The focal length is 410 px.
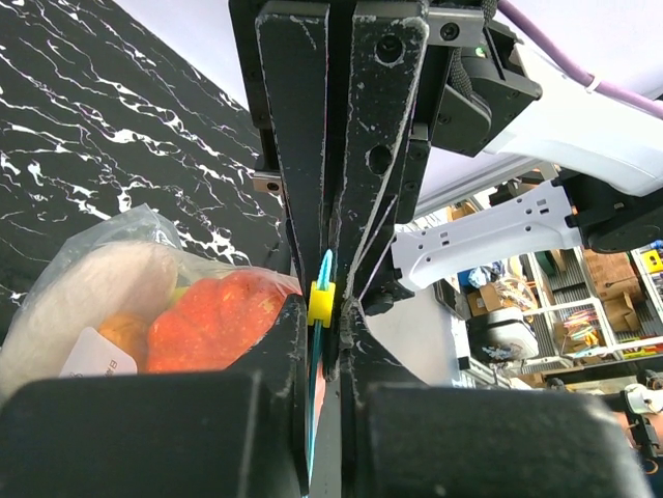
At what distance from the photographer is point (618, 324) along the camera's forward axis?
10.673 ft

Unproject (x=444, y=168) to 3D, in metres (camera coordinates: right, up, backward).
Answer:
(0.226, 0.170, -0.814)

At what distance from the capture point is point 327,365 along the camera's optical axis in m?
0.147

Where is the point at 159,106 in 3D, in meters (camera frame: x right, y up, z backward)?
(-0.210, 0.177, -0.484)

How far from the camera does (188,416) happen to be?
3.8cm

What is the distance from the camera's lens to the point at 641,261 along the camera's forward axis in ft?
10.785

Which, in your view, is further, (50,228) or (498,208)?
(498,208)

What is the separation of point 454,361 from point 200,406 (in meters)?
0.923

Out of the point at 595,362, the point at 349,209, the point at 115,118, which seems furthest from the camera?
the point at 595,362

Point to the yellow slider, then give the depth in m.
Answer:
(322, 303), 0.137 m

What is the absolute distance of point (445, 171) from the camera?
0.821 metres

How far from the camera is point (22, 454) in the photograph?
3.0 cm

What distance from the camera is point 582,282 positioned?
139.82 inches

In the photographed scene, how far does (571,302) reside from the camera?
3.457 meters

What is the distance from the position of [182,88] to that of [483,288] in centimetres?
334.9

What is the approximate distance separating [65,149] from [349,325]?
38.4 cm

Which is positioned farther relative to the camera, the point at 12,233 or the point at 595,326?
the point at 595,326

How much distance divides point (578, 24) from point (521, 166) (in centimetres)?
25.0
